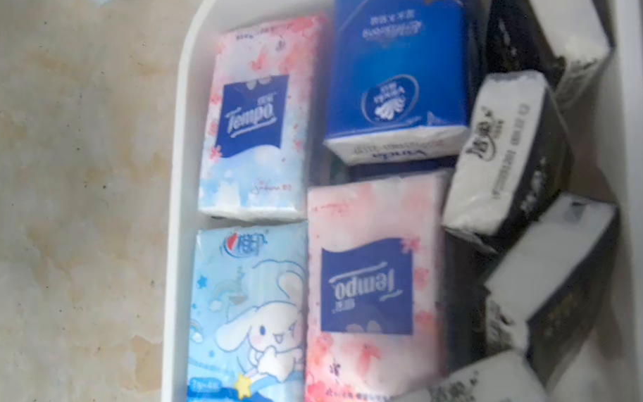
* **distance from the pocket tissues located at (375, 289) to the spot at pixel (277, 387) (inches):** 2
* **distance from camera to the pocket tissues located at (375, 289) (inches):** 6
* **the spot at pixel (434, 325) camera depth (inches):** 6
